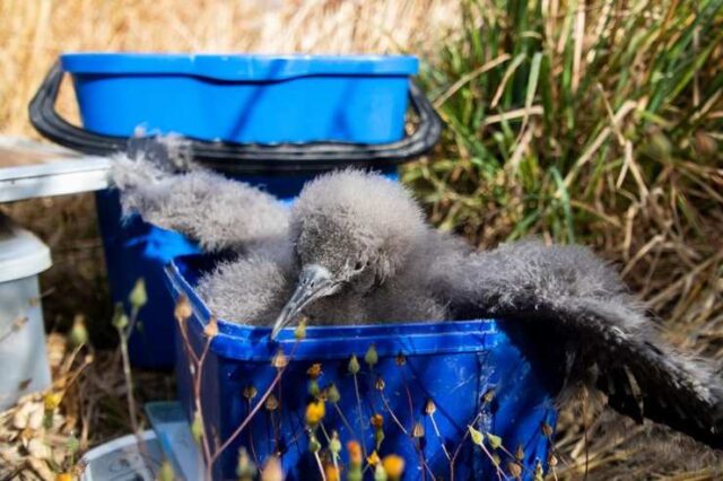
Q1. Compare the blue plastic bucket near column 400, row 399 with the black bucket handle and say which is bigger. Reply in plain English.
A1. The black bucket handle is larger.

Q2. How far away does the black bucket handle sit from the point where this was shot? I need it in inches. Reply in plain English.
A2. That's 42.7 inches.

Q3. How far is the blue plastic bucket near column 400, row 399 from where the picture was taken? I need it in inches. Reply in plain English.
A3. It's about 33.6 inches away.

